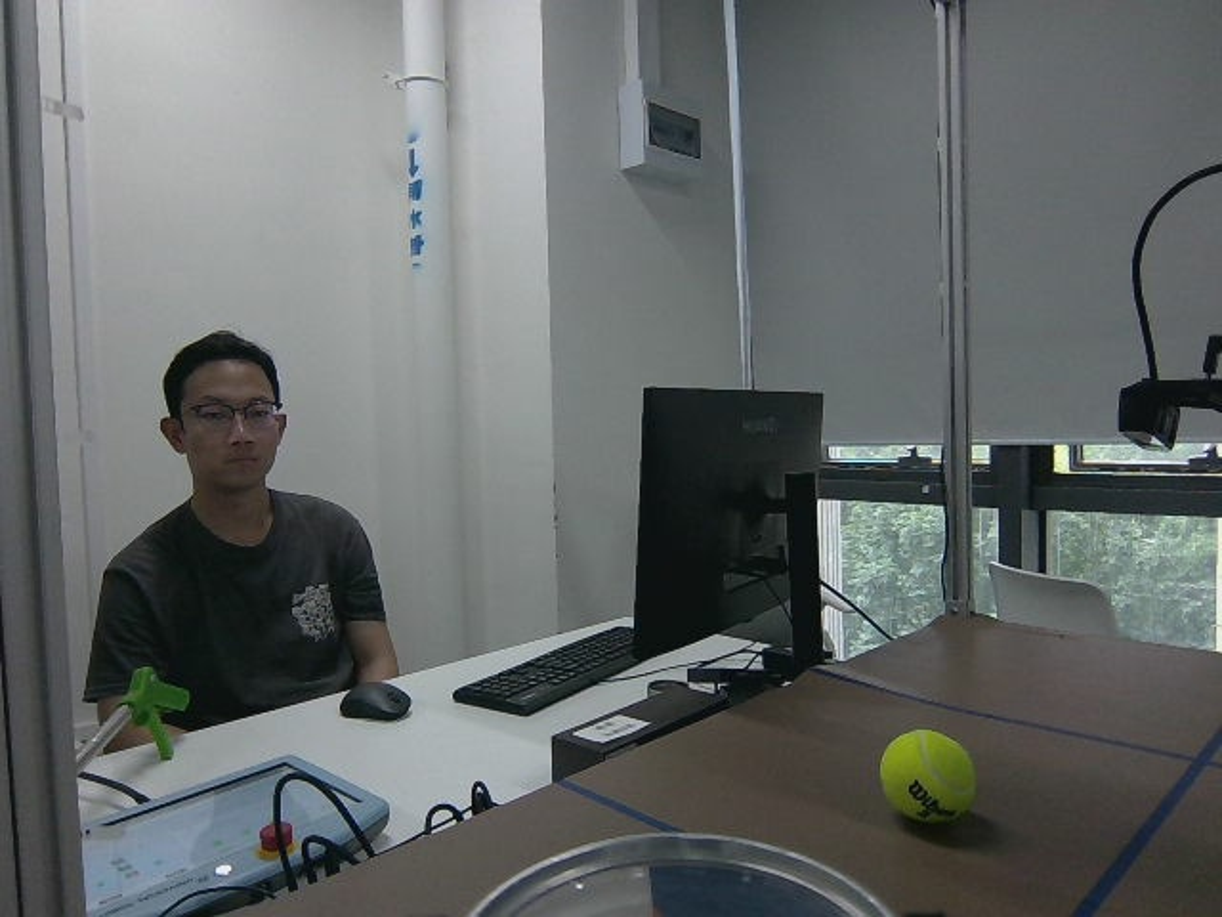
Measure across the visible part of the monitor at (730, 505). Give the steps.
Actual size ≈ 31.8 cm
Edges: (727, 629), (734, 390)
Apparent size = √((734 - 727)² + (629 - 390)²) = 239 px
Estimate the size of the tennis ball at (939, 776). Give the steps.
Actual size ≈ 6.7 cm
Edges: (881, 776), (974, 776)
Apparent size = 974 - 881 = 93 px
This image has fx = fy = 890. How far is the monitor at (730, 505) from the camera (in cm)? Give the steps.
Depth = focal length · actual size / apparent size = 890 · 31.8 / 239 = 118.4 cm
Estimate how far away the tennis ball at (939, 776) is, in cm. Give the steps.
Depth = focal length · actual size / apparent size = 890 · 6.7 / 93 = 64.1 cm
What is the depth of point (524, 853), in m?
0.643
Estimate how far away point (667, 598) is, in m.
1.056
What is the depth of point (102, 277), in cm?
225.2
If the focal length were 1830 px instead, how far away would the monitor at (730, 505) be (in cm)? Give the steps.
Depth = focal length · actual size / apparent size = 1830 · 31.8 / 239 = 243.5 cm
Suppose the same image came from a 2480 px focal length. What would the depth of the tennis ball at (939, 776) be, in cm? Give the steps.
Depth = focal length · actual size / apparent size = 2480 · 6.7 / 93 = 178.7 cm
